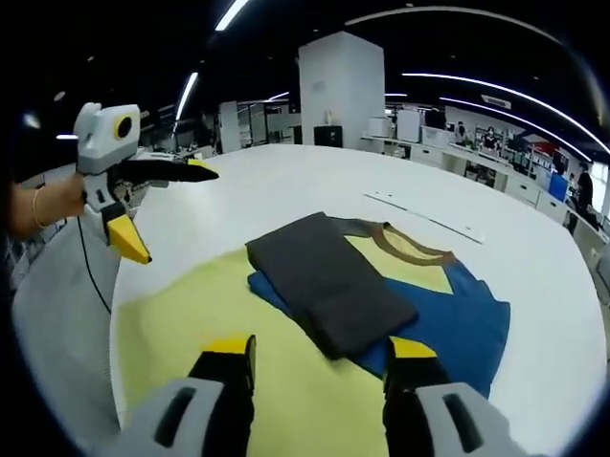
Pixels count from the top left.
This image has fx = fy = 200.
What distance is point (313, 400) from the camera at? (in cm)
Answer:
Around 11.3 centimetres.
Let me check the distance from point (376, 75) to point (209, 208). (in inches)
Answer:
~131.3 inches
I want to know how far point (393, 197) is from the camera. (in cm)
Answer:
45.2 centimetres from the camera.
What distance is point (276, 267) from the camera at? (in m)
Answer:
About 0.247 metres.
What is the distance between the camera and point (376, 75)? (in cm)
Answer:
Its depth is about 236.4 centimetres.
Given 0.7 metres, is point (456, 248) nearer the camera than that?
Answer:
yes
